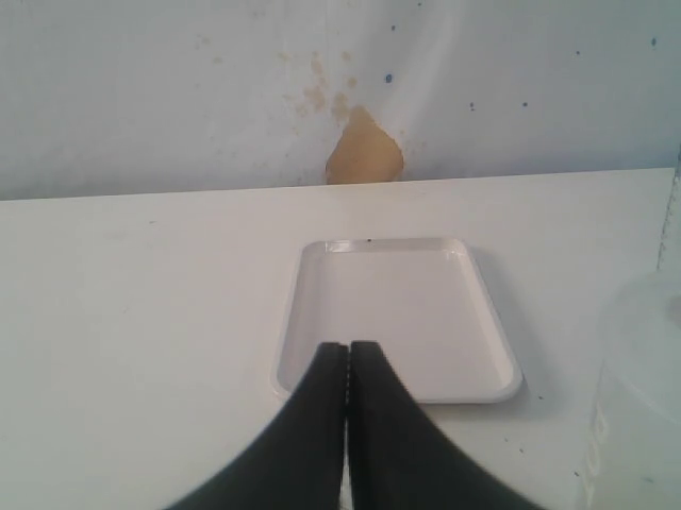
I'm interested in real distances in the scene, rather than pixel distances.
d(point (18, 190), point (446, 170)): 60.7 cm.
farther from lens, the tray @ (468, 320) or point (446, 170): Point (446, 170).
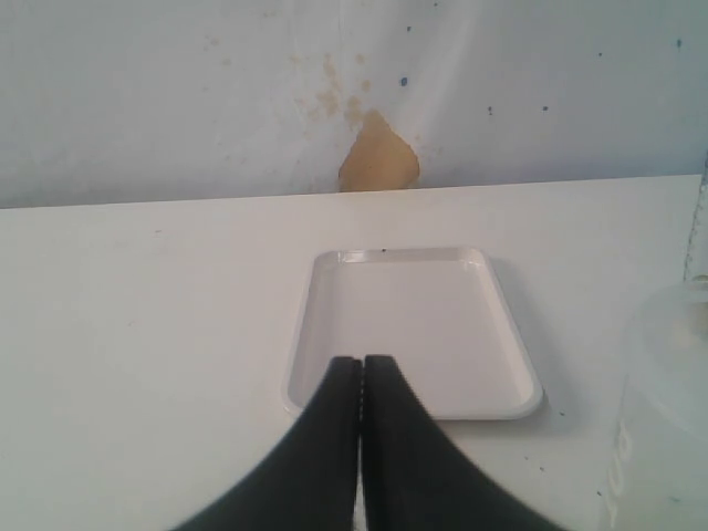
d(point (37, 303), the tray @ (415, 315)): 35.4 cm.
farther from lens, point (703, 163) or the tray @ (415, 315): Point (703, 163).
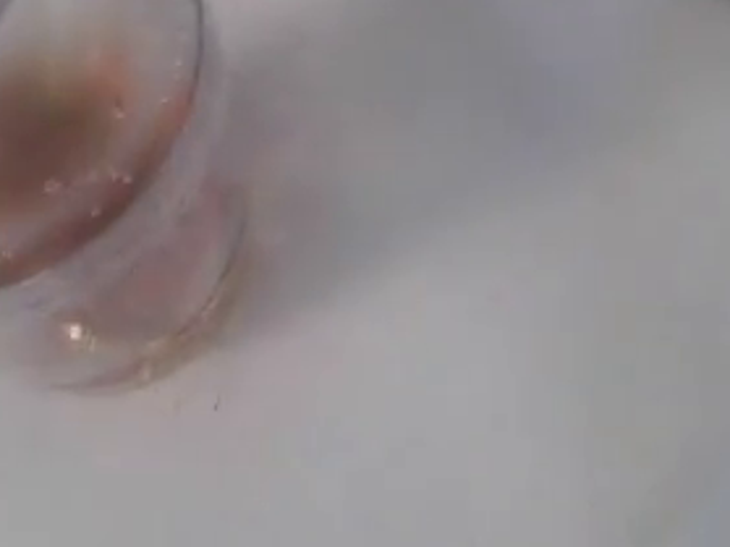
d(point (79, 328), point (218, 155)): 11.1 cm.
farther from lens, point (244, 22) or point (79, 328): Point (244, 22).
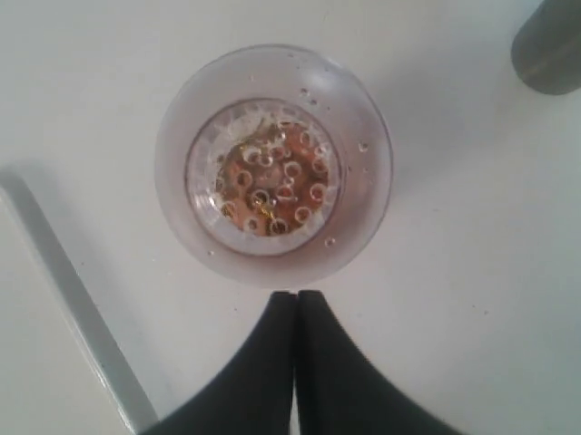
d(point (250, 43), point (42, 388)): 29.6 cm.
